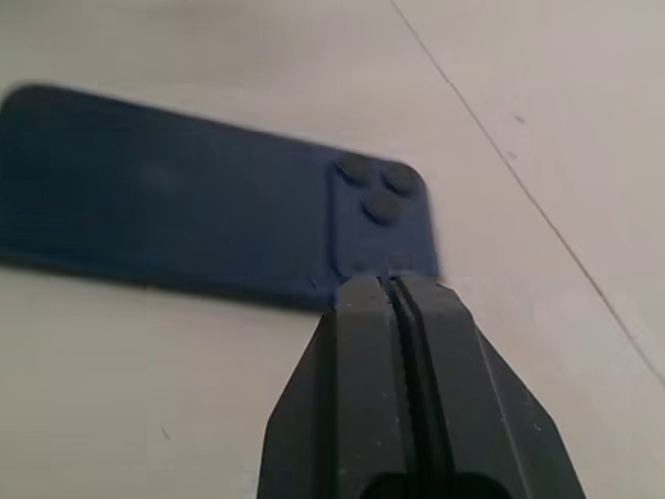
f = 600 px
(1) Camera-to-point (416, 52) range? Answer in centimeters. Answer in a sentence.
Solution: The range from the camera to point (416, 52) is 30.0 cm.
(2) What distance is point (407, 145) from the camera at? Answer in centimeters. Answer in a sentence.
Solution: The z-distance from the camera to point (407, 145) is 25.8 cm.
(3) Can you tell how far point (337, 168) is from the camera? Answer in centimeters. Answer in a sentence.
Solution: Point (337, 168) appears at a camera distance of 22.4 cm.
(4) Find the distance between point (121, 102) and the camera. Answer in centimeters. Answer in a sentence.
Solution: Relative to the camera, point (121, 102) sits at a depth of 20.9 cm.
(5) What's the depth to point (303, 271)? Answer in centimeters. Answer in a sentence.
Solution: The distance between the lens and point (303, 271) is 19.4 cm.
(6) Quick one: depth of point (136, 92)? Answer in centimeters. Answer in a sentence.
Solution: By my estimate, point (136, 92) is 22.5 cm from the camera.
